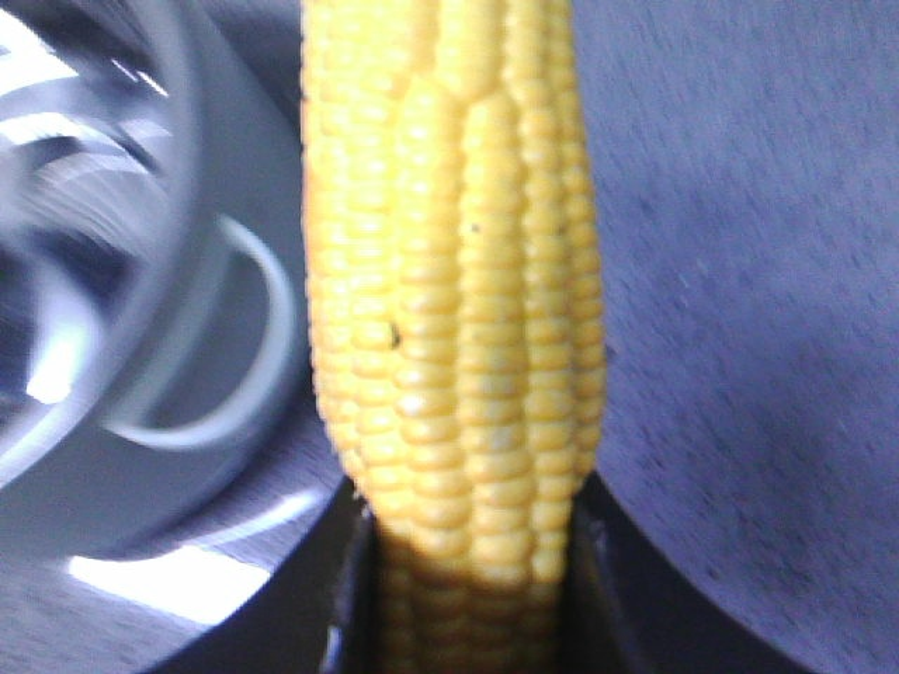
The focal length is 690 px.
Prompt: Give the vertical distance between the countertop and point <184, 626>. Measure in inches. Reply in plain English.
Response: Its height is 0.0in.

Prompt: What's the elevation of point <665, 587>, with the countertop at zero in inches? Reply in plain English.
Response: Its height is 9.2in.

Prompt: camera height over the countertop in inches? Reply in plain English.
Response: It's 12.3in up.

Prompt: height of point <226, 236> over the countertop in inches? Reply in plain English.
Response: Its height is 4.7in.

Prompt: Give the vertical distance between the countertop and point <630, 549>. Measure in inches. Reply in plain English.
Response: It's 9.0in up.

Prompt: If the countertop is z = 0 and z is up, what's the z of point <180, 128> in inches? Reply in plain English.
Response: It's 5.4in up.

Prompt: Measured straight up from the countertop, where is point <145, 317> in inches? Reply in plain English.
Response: Its height is 5.3in.

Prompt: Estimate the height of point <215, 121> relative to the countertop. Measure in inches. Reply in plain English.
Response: It's 4.8in up.

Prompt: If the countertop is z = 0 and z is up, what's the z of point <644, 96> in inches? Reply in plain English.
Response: It's 0.0in up.

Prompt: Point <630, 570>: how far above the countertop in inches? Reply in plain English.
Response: It's 9.1in up.

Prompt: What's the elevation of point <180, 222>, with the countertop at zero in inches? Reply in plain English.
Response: Its height is 5.3in.

